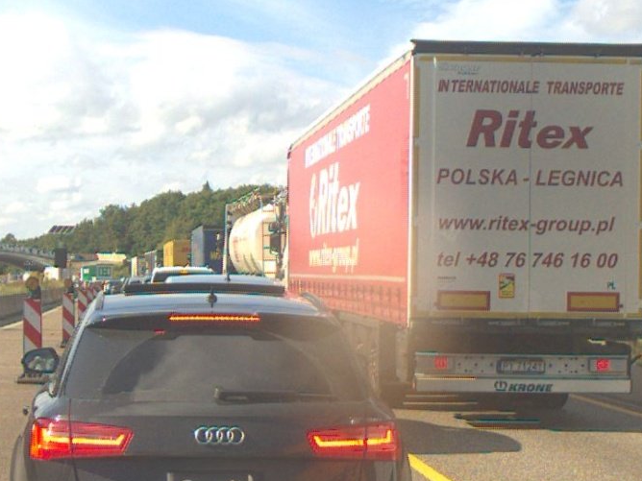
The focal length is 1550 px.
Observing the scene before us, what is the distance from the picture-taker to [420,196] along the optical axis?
16126 mm

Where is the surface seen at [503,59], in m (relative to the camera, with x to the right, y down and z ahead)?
(1.90, -1.82, 16.53)

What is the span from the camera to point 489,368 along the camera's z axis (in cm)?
1677

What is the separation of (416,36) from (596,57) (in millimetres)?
1923

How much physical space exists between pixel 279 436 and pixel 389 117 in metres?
10.3

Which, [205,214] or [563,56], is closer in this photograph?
[563,56]

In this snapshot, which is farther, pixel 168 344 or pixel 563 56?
pixel 563 56

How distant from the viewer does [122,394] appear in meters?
6.45

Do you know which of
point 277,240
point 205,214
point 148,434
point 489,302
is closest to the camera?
point 148,434

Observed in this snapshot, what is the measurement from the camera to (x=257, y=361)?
6.48 metres

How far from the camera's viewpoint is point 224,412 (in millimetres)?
6433

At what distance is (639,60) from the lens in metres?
16.8

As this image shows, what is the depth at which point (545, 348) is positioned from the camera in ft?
61.0

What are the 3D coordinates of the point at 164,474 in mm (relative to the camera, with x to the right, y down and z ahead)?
(-620, 892, 6140)

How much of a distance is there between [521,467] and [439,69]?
16.0ft

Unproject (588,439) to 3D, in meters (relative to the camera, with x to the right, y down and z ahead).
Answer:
(2.70, 1.91, 15.90)

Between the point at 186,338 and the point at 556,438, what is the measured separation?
32.1 ft

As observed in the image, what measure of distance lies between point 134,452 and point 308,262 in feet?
67.8

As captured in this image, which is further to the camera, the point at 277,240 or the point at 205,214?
the point at 205,214

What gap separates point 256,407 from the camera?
6.38 meters

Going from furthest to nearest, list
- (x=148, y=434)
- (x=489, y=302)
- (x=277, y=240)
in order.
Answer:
(x=277, y=240) > (x=489, y=302) > (x=148, y=434)

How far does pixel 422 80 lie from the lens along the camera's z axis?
16147mm

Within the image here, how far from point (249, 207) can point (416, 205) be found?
2856 centimetres
